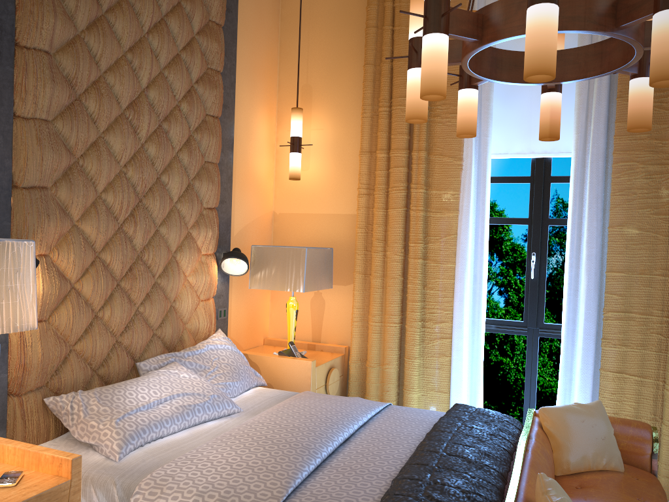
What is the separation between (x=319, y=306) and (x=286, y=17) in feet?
7.55

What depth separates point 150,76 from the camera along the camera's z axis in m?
3.11

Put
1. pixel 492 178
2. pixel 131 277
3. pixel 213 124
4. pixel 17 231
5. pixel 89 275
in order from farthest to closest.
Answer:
pixel 492 178 > pixel 213 124 > pixel 131 277 > pixel 89 275 > pixel 17 231

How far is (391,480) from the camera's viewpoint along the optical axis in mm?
2225

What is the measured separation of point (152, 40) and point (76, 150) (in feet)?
2.75

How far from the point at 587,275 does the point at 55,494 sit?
3.13 metres

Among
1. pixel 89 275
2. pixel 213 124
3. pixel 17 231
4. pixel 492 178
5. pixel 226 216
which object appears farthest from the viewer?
pixel 492 178

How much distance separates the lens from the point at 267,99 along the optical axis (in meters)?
4.48

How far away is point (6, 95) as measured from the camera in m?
2.37

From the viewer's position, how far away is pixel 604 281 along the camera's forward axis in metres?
3.71

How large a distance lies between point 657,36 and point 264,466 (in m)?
1.96

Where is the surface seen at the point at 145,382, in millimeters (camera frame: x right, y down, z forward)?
(-934, 590, 2860)

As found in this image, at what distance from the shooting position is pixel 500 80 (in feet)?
7.76

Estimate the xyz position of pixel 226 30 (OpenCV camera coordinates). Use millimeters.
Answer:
(-713, -1535, 3822)

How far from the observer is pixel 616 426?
2943 millimetres

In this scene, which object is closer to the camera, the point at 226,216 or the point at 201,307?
the point at 201,307

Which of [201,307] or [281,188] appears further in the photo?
[281,188]

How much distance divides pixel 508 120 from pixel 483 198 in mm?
678

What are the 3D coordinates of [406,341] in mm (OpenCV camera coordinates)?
(500, 547, 4050)

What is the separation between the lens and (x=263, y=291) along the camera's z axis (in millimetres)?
4569

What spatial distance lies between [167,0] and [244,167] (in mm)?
1286

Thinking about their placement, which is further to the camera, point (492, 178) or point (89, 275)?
point (492, 178)

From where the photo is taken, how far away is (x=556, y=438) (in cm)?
282
